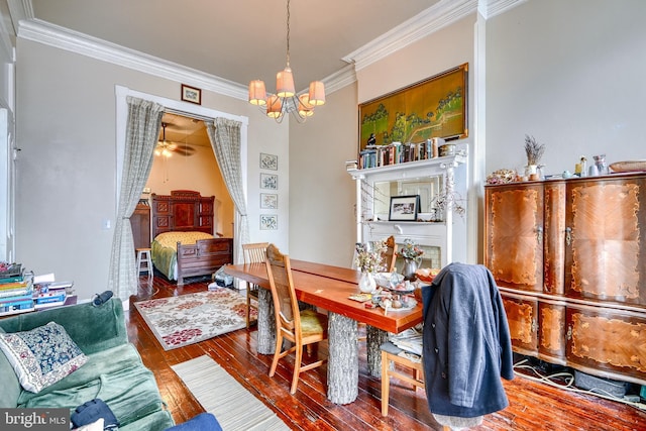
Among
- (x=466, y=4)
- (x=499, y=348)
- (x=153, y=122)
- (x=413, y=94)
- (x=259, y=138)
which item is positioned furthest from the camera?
(x=259, y=138)

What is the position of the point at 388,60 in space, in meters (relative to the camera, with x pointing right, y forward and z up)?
(0.86, 3.81, 2.06)

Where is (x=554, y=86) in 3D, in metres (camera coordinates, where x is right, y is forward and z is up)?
(2.09, 2.60, 1.17)

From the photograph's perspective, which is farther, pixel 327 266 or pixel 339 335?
pixel 327 266

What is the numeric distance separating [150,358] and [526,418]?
9.89ft

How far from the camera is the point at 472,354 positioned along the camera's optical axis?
54.5 inches

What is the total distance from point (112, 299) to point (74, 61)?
11.4ft

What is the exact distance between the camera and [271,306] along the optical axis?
2764 millimetres

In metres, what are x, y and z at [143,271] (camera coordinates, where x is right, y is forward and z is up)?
(-4.08, 6.55, -1.27)

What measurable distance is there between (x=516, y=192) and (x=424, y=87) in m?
1.69

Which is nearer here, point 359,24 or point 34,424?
point 34,424

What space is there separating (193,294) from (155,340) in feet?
5.83

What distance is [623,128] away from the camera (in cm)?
227

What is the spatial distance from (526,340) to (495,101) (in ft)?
7.53

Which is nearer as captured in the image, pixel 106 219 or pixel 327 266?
pixel 327 266

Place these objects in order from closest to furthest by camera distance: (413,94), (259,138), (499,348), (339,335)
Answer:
(499,348) < (339,335) < (413,94) < (259,138)

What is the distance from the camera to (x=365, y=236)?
3.99m

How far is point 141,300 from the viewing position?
4469 mm

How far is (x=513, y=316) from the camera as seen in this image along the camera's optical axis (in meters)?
2.48

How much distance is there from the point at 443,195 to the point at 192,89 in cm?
414

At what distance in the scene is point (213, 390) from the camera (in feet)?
7.11

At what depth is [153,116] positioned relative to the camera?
420 cm

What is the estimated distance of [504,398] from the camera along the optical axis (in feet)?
4.63
